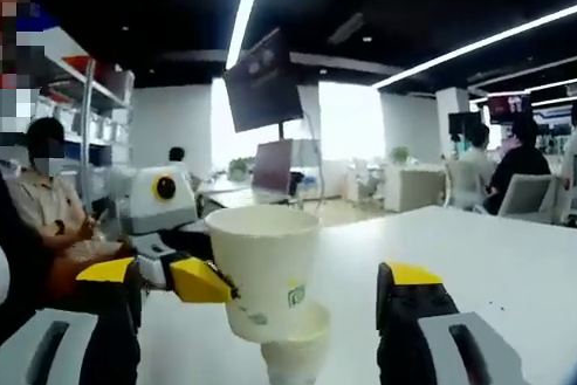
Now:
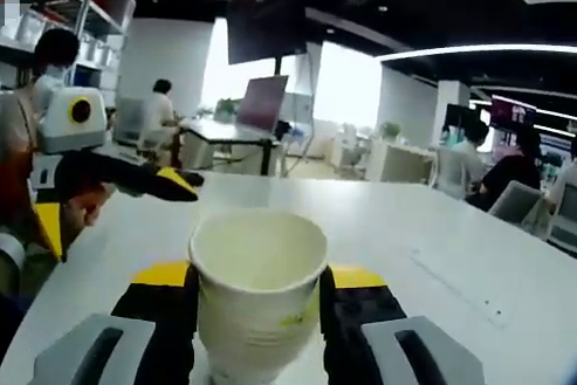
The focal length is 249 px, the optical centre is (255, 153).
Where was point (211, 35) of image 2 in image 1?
[210, 96]
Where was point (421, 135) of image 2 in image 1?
[430, 150]
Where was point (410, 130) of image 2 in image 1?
[418, 149]
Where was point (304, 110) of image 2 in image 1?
[313, 153]
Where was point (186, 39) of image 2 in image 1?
[188, 103]
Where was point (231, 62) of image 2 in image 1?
[237, 130]
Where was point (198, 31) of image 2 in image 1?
[197, 93]
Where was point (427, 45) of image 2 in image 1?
[417, 61]
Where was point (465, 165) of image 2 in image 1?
[476, 170]
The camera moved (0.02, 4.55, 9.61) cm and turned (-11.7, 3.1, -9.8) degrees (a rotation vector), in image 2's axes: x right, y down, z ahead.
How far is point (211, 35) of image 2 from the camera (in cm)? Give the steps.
Same point in image 1: (210, 96)
Lens distortion: too large to triangulate
Depth ≈ 454.2 cm
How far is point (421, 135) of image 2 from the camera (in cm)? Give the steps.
Same point in image 1: (430, 150)
Lens distortion: too large to triangulate
Depth ≈ 580.3 cm
